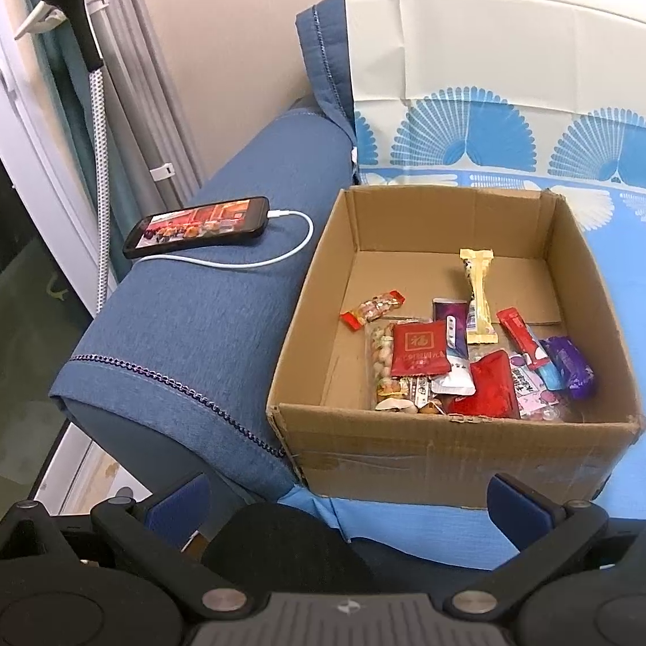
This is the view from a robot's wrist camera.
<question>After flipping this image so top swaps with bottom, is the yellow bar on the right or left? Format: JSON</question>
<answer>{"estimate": "right"}</answer>
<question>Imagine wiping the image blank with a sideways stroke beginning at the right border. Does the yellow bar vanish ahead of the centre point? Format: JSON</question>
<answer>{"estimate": "yes"}</answer>
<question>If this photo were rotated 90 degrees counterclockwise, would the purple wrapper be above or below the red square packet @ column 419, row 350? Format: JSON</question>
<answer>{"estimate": "above"}</answer>
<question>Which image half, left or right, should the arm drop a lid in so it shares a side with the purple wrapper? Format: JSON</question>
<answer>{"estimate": "right"}</answer>
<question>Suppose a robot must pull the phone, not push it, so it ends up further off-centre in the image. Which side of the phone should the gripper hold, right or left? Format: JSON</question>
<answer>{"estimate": "left"}</answer>
